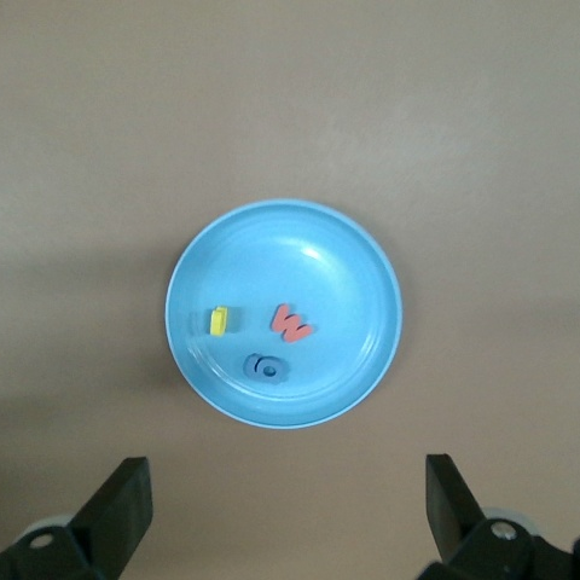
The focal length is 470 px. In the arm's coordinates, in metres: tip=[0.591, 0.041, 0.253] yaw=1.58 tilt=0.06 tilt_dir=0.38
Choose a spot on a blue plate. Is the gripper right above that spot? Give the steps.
Blue plate: at (329, 255)
Going straight down, the gripper lands at: (299, 312)
Offset right in the image ≈ 0.027 m
Offset up in the image ≈ 0.049 m
Image right, in the arm's axes = (cos(yaw), sin(yaw)) = (cos(1.58), sin(1.58)) = (-0.009, 1.000)
Image up, in the arm's axes = (-sin(yaw), cos(yaw)) = (-1.000, -0.009)
Move = offset right × image right + offset up × image up = 0.027 × (-0.009, 1.000) + 0.049 × (-1.000, -0.009) = (-0.049, 0.027) m
Target = tip + move = (0.591, 0.041) + (-0.049, 0.027) = (0.542, 0.068) m
Distance to move = √((-0.049)² + 0.027²) = 0.056 m
Lined up (within 0.02 m)? 0.056 ≥ 0.02, so no
